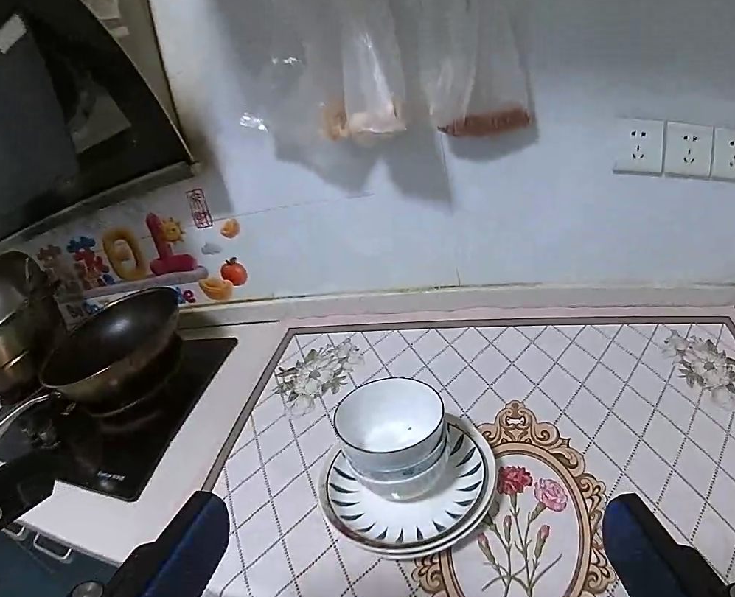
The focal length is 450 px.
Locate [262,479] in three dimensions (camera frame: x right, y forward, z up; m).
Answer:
(-0.145, 0.568, -0.237)

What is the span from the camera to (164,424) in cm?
70.7

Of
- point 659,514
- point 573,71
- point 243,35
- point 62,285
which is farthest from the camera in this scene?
point 62,285

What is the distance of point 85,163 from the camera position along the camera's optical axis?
729 mm

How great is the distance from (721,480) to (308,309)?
762 mm

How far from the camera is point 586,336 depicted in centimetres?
68.2

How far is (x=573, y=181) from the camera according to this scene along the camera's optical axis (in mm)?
655

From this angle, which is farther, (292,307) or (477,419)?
(292,307)

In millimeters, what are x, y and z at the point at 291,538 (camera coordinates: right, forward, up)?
(-96, 479, -278)

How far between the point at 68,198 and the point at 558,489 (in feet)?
3.278

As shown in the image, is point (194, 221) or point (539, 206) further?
point (194, 221)

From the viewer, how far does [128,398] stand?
688 mm

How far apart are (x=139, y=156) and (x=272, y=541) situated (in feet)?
2.120

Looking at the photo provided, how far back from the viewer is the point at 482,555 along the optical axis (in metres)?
0.410

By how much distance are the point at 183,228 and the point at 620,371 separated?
2.743ft

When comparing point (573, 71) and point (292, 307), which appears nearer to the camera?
point (573, 71)

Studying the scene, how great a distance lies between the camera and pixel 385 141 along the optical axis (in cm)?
69.8

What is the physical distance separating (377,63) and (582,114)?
31.0 cm

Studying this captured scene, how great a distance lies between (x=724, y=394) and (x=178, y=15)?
1.060 m

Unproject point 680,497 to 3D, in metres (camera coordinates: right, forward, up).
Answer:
(0.357, 0.393, -0.218)

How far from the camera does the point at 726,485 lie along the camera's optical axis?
1.258 feet

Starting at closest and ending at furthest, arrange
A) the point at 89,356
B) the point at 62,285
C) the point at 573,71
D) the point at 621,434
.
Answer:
the point at 621,434 → the point at 573,71 → the point at 89,356 → the point at 62,285

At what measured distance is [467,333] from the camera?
2.478ft
